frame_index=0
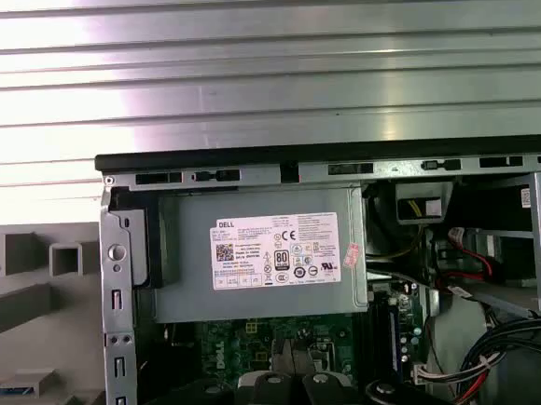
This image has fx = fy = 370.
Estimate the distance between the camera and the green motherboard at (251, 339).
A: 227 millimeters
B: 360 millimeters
B
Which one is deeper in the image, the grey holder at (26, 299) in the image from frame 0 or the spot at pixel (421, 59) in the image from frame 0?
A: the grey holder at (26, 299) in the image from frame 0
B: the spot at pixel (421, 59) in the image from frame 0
B
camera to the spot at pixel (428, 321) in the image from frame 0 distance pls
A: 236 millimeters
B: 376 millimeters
B
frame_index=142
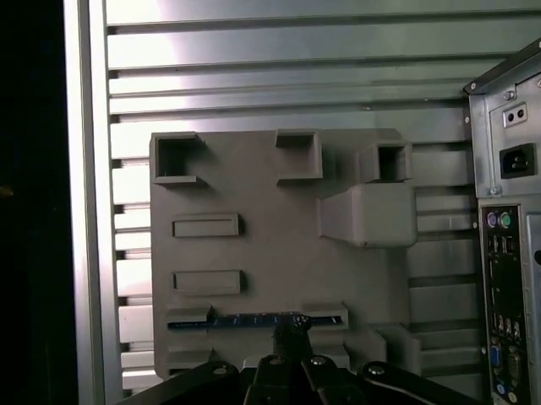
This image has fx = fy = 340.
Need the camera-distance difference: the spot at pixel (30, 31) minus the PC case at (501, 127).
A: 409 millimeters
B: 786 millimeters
B
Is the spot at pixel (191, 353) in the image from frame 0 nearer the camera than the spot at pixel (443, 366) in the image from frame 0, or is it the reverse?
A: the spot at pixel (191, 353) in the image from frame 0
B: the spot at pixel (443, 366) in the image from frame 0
A
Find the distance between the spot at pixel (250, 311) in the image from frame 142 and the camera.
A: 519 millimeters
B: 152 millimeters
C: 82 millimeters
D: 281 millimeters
D
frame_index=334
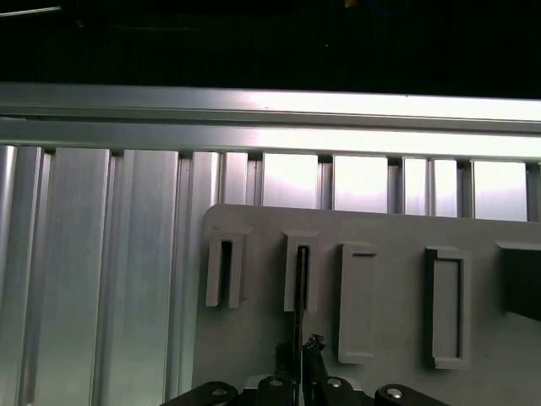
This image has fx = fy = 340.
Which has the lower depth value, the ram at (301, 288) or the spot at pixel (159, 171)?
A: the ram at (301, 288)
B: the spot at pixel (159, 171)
A
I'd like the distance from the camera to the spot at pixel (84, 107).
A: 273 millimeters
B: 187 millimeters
B
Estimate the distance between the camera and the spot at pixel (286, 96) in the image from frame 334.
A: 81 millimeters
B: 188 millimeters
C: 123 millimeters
B
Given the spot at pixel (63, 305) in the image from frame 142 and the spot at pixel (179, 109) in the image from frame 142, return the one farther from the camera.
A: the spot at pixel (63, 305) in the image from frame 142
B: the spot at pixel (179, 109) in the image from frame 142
A
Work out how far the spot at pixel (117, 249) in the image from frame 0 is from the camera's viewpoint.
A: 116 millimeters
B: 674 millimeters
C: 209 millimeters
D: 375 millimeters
C
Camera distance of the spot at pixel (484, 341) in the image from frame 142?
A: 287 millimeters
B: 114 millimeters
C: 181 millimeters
A
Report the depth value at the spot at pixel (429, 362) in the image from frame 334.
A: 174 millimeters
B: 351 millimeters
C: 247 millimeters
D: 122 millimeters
A
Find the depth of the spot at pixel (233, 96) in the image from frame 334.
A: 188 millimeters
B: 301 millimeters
A
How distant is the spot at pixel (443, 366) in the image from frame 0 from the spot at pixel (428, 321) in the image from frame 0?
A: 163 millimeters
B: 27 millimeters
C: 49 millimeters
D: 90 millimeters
C
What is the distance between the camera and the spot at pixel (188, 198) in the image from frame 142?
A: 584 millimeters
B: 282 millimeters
B
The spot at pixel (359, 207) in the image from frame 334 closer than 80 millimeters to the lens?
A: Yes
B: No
B
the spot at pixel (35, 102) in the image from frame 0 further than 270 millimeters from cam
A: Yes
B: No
A
